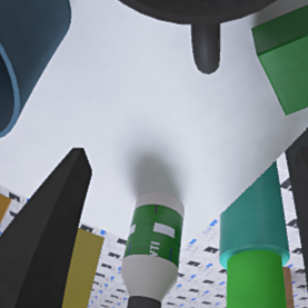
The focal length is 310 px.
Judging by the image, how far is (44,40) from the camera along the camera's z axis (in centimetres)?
15.5

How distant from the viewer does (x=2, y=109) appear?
172 mm

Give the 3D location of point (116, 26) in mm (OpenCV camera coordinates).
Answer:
(-28, -85, 194)

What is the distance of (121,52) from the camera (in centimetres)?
20.8

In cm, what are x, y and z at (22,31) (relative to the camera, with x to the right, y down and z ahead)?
(-6.6, -5.6, 13.2)

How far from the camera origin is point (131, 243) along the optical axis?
0.278 meters

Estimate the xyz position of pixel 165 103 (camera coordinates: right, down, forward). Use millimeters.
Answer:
(8, -39, 232)

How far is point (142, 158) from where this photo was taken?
28.0 centimetres

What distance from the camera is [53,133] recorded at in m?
0.278

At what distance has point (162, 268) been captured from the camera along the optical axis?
256 millimetres

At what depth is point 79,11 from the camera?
191 mm

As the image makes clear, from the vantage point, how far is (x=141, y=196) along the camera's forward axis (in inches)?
12.51
